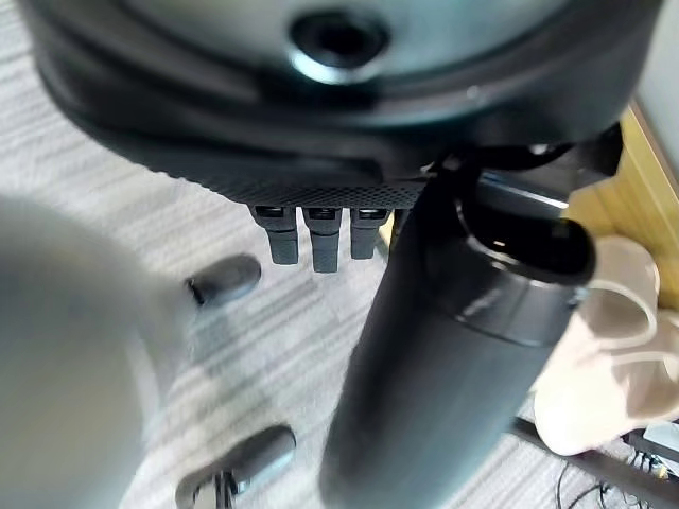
how far is it the spot at (x=167, y=31) to the spot at (x=654, y=405)
a: 210.6 centimetres b: 101.2 centimetres c: 48.6 centimetres
-> c
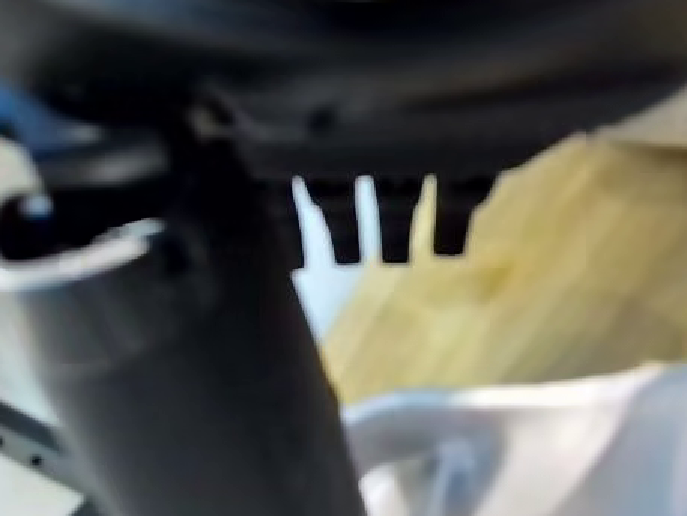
how far is it the spot at (x=633, y=453) to the spot at (x=418, y=103)
a: 12.9 centimetres b: 25.1 centimetres
-> a
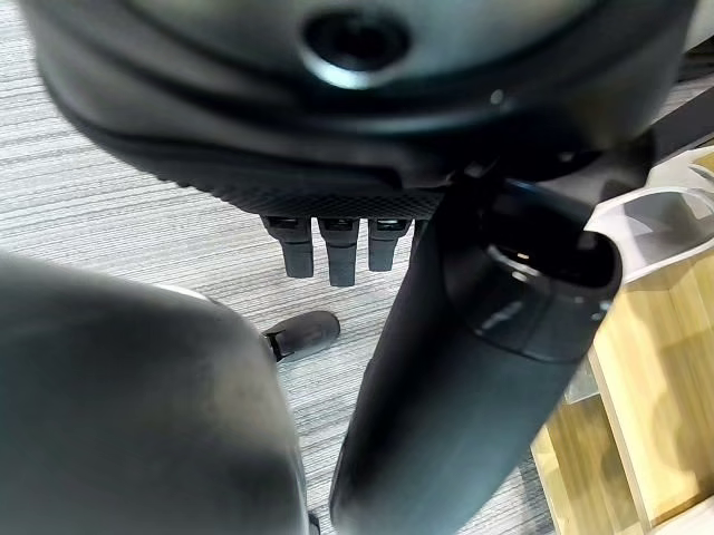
how far is it the spot at (x=32, y=283) to the spot at (x=272, y=124)
a: 3.6 centimetres b: 7.9 centimetres
-> b
